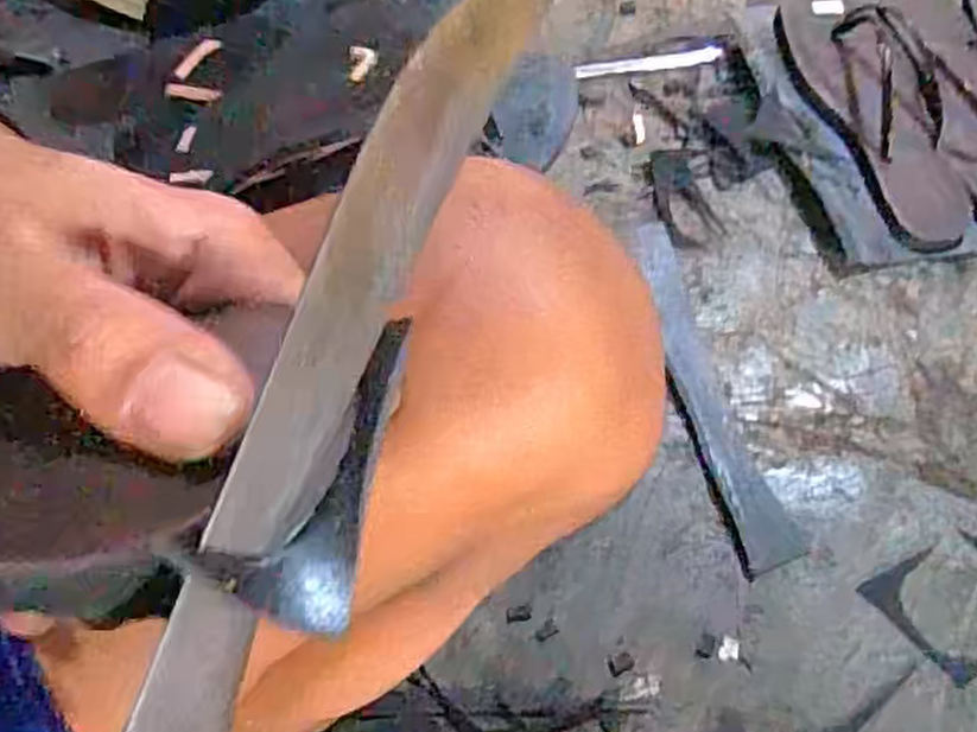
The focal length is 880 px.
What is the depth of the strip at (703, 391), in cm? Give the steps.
Edge pixels: (632, 232), (782, 568)
True size ≈ 24.6 cm
Size in pixels = √((782 - 632)² + (568 - 232)²) = 368 px
Distance = focal length × true size / size in pixels = 880 × 24.6 / 368 = 58.8 cm
